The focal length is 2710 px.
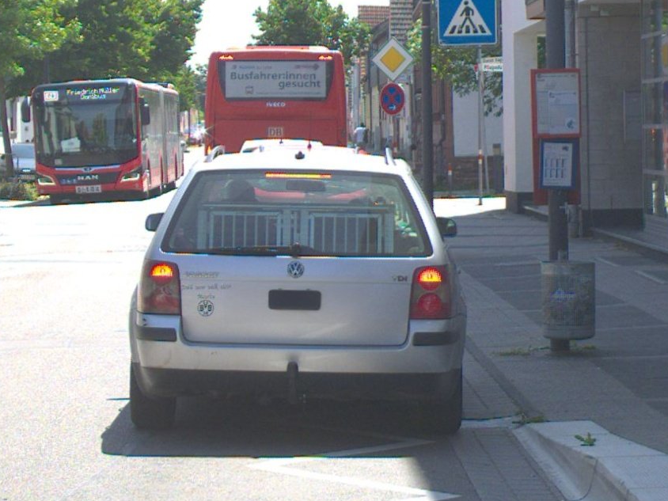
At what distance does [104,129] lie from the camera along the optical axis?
6449cm

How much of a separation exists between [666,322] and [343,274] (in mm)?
8373

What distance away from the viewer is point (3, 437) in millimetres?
13624

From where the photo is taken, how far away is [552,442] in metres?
13.9

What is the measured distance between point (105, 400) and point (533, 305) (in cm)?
869

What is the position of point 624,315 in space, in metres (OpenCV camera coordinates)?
(2.38, 0.53, 22.21)

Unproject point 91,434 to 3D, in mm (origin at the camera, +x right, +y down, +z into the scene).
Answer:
(-1228, 926, 13719)

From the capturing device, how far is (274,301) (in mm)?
13159

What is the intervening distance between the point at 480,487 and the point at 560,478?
2.03ft

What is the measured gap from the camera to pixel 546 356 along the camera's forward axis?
18.3 m

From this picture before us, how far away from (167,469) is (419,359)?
1431mm

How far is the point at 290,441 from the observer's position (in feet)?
44.2

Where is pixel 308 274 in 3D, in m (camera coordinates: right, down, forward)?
(-0.13, 0.11, 13.11)

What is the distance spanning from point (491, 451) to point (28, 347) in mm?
6662

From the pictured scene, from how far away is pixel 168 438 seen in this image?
1384 centimetres

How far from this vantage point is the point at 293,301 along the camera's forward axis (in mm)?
13174

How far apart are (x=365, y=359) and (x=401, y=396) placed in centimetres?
31

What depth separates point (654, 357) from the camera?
18141mm
